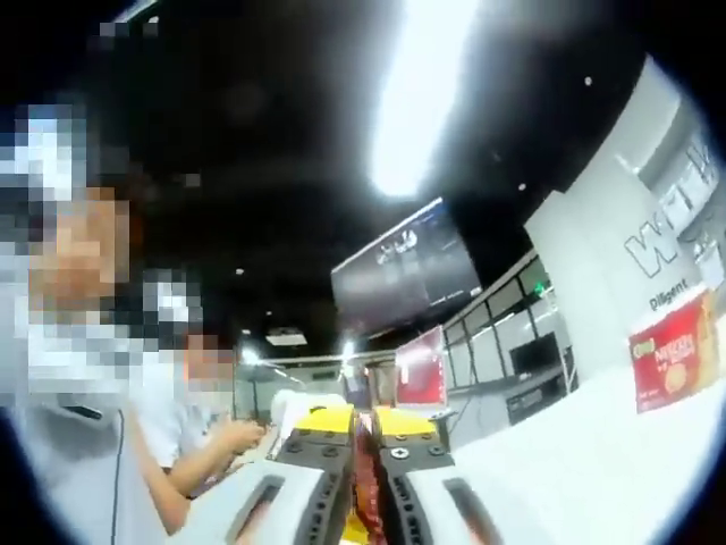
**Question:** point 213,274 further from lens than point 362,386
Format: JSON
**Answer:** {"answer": false}

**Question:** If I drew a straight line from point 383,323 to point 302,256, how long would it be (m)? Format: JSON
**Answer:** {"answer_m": 2.1}

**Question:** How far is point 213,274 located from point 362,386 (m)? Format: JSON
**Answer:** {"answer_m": 4.1}

